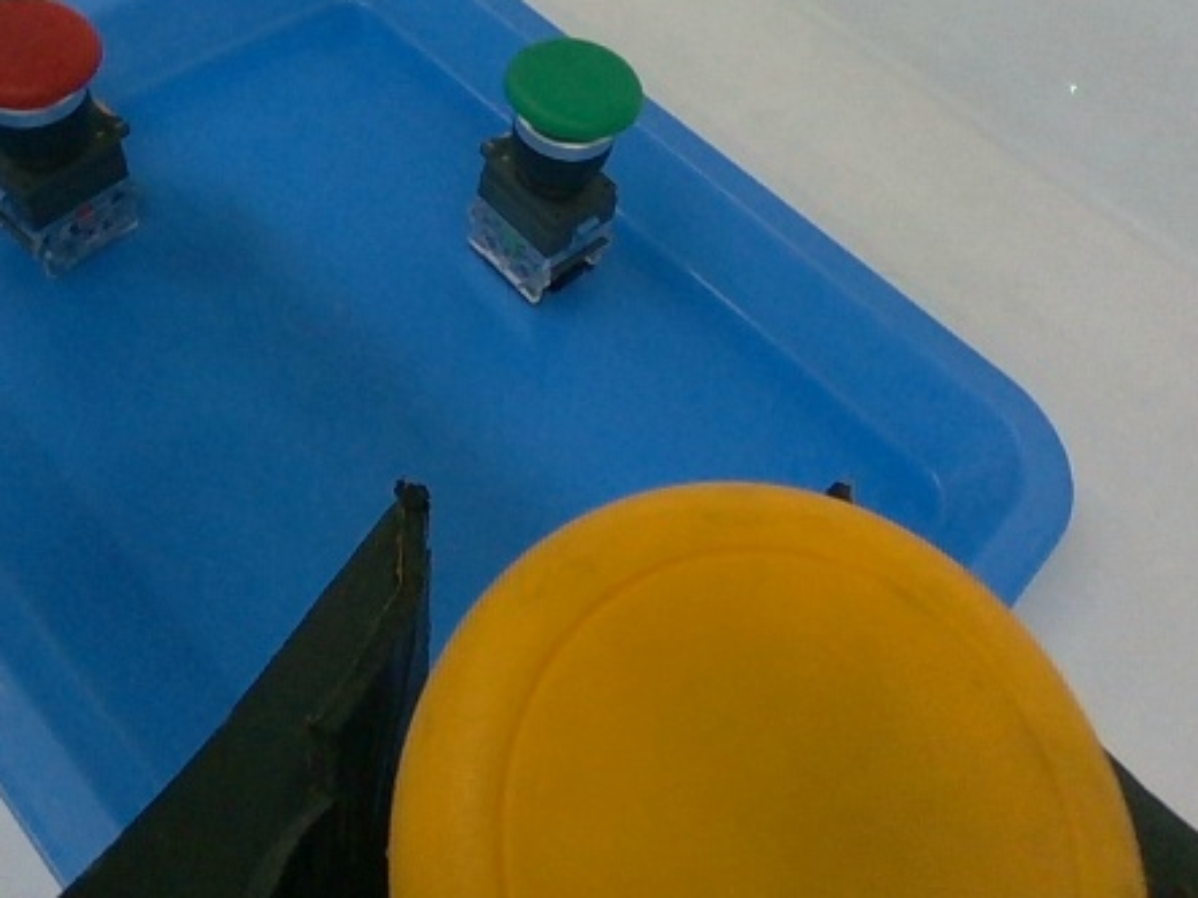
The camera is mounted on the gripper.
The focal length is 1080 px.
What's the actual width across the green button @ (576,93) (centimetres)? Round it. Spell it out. Four centimetres
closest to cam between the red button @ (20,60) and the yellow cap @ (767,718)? The yellow cap
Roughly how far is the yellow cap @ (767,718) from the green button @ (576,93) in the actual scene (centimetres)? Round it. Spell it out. Twenty-four centimetres
